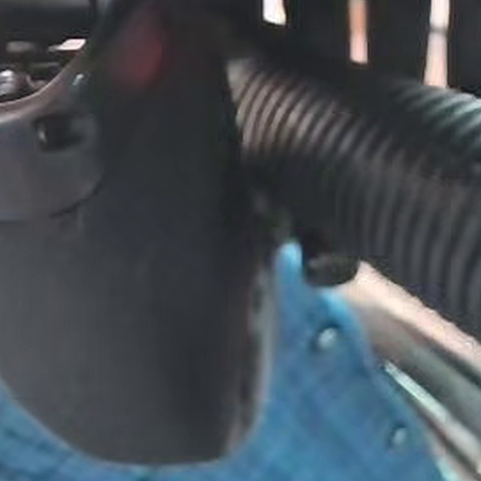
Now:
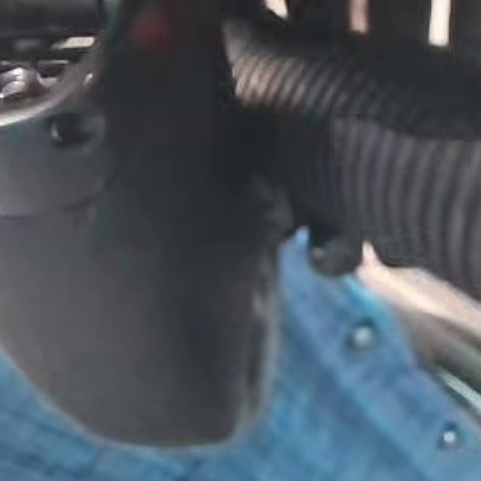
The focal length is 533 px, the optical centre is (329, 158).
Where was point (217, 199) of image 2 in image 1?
on the gripper
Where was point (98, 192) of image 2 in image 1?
on the gripper
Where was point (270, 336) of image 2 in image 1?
on the gripper
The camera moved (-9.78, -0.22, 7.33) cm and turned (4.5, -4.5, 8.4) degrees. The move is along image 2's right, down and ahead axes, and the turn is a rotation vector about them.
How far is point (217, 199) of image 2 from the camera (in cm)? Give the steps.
Same point in image 1: it moves with the camera, so can't triangulate
Estimated depth ≈ 7.7 cm
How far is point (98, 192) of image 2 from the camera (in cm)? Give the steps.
Same point in image 1: it moves with the camera, so can't triangulate
Estimated depth ≈ 6.1 cm
